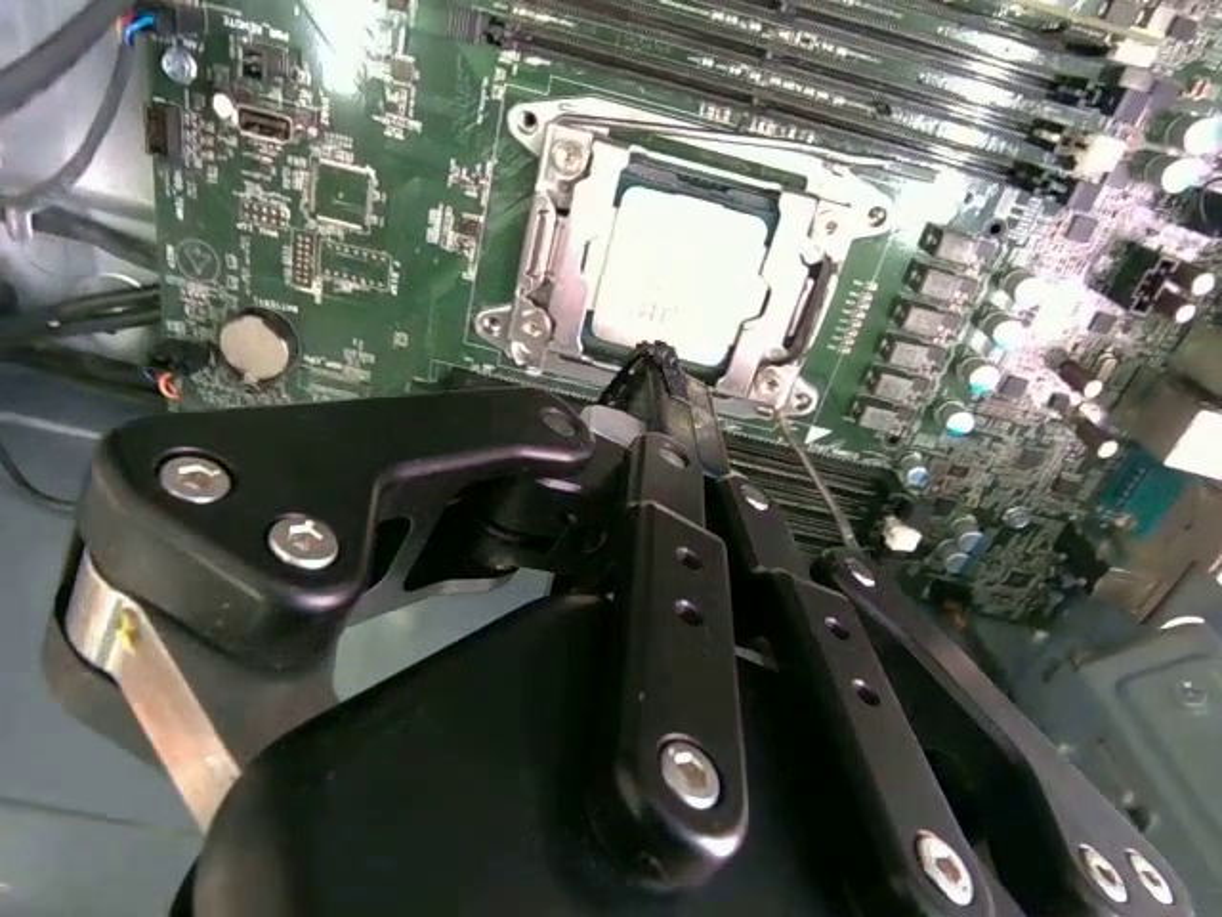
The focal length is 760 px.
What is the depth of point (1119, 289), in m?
0.203
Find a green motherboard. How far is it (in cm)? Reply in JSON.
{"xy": [951, 195], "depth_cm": 19.7}
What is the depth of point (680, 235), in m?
0.197
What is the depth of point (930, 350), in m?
0.217
